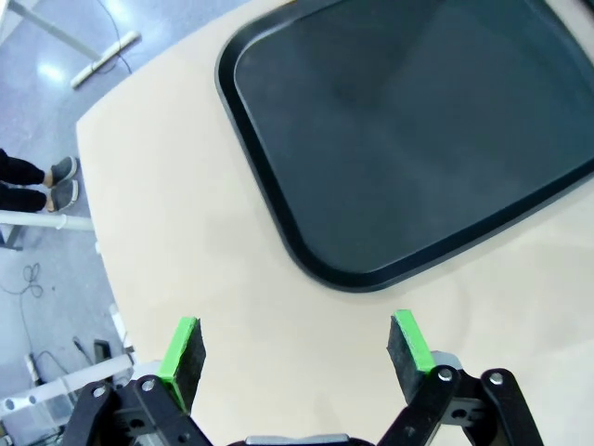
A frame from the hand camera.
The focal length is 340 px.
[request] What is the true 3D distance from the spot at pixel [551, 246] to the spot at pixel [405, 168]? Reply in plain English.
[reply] Straight-line distance, the spot at pixel [551, 246] to the spot at pixel [405, 168]: 5.6 inches.
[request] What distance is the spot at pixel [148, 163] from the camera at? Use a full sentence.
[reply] The spot at pixel [148, 163] sits 12.0 inches from the camera.
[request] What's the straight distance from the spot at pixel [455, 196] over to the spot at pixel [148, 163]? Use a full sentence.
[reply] Between the spot at pixel [455, 196] and the spot at pixel [148, 163], the distance is 11.0 inches.
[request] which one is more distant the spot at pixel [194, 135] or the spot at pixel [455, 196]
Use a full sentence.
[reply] Of the pair the spot at pixel [194, 135] and the spot at pixel [455, 196], the one farther out is the spot at pixel [194, 135].
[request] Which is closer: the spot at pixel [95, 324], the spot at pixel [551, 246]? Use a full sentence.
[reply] For the spot at pixel [95, 324] versus the spot at pixel [551, 246], closer to the camera is the spot at pixel [551, 246].
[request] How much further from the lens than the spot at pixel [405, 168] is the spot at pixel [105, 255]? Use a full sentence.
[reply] The depth gap between the spot at pixel [405, 168] and the farther spot at pixel [105, 255] is 2.4 inches.
